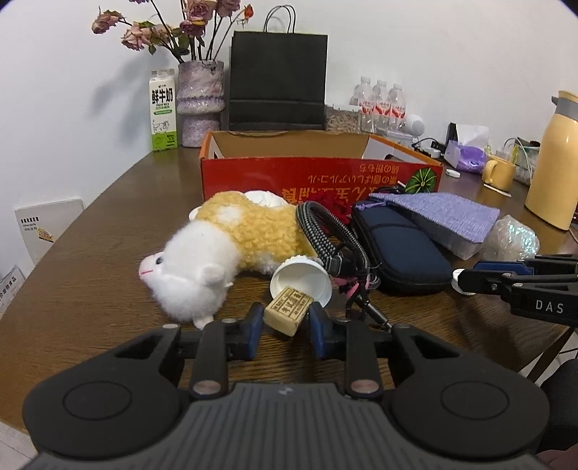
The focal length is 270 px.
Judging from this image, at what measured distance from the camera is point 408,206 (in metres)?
0.256

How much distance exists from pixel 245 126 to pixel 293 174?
464 millimetres

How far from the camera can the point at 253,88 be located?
616 millimetres

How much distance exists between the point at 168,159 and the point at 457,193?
63.6cm

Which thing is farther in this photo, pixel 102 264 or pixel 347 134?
pixel 347 134

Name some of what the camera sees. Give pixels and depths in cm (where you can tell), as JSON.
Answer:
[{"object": "white ribbed plastic cup", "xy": [301, 276], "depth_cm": 16.8}, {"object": "small tan printed block", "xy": [289, 313], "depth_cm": 14.7}, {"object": "braided black cable coil", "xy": [330, 236]}]

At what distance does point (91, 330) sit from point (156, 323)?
0.055 metres

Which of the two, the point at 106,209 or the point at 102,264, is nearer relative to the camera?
the point at 102,264

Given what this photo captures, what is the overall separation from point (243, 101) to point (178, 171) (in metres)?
0.289

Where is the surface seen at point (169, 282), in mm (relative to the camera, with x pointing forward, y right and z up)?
(149, -70, -24)

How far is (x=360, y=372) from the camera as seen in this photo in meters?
0.066

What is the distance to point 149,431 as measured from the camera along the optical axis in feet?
0.131

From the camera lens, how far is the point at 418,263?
0.200 m

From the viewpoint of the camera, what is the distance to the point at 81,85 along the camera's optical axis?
571mm

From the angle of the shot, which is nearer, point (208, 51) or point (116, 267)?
point (116, 267)

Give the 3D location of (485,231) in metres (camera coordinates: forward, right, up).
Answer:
(0.209, 0.192, 0.010)

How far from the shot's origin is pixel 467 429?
0.121ft

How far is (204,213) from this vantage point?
19.8cm
